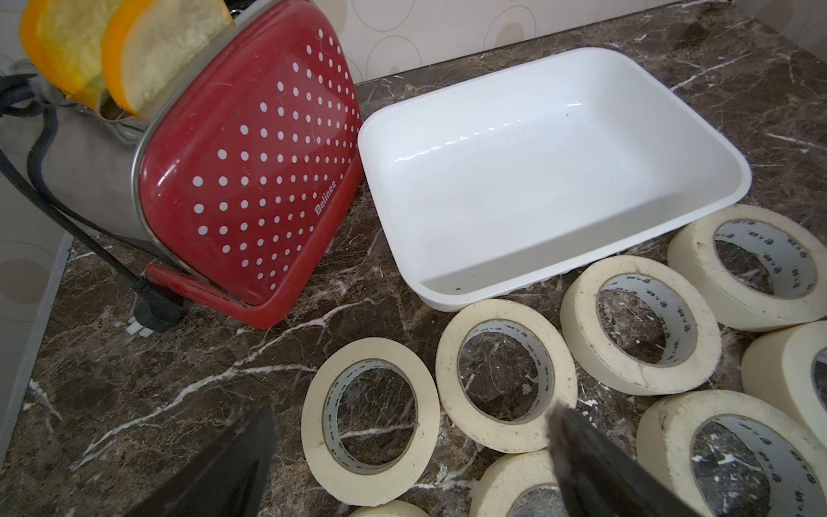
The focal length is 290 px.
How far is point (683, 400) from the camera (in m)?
0.230
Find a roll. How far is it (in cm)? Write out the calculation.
Pixel: (360, 483)
Edge pixels: (301, 415), (438, 427)
Apparent size = √((438 - 301)² + (427 - 415)²) = 138 px
Physical size ≈ 11.3 cm
Distance from the camera = focal length · physical size / apparent size = 290 · 11.3 / 138 = 23.7 cm
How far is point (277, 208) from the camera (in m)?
0.257
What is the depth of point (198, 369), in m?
0.302
